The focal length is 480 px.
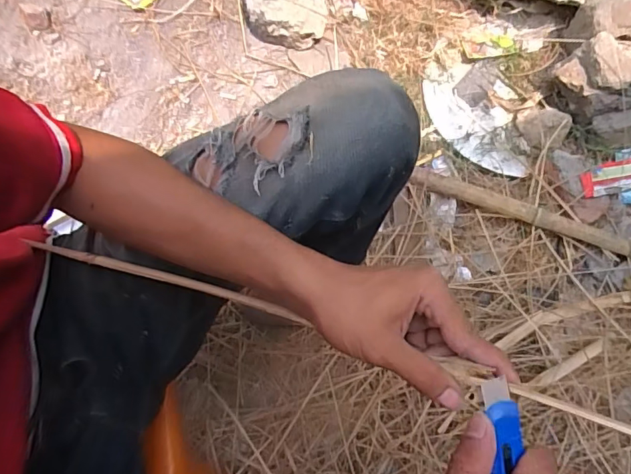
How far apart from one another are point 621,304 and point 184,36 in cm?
99.4

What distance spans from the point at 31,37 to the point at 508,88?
3.201 ft

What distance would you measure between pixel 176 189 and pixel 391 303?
19.1 centimetres

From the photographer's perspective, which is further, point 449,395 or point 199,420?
point 199,420

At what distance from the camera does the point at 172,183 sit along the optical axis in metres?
0.384

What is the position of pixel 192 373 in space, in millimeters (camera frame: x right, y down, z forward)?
(-198, 222, 792)

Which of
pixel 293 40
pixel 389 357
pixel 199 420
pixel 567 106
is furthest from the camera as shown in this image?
pixel 293 40

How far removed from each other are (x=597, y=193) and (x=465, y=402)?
0.671 meters

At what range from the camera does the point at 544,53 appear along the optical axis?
91.6 cm

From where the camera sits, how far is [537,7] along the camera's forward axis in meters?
0.938

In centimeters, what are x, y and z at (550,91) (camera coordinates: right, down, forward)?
(45.0, -27.8, 88.1)

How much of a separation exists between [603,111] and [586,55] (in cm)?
10.1

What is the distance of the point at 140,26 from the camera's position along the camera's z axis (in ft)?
3.399

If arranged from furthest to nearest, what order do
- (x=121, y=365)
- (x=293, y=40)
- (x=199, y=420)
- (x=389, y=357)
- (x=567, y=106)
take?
(x=293, y=40) → (x=567, y=106) → (x=199, y=420) → (x=121, y=365) → (x=389, y=357)

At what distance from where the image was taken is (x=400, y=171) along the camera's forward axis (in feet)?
1.325

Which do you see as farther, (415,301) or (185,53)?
(185,53)

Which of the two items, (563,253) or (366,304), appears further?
(563,253)

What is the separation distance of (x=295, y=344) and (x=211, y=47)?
2.136ft

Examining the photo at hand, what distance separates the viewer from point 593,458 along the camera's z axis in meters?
0.700

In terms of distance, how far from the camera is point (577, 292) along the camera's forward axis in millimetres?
799

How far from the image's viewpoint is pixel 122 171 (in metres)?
0.382

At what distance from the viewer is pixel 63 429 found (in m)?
0.450

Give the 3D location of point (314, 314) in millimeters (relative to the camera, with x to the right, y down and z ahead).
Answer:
(0, 53, 326)
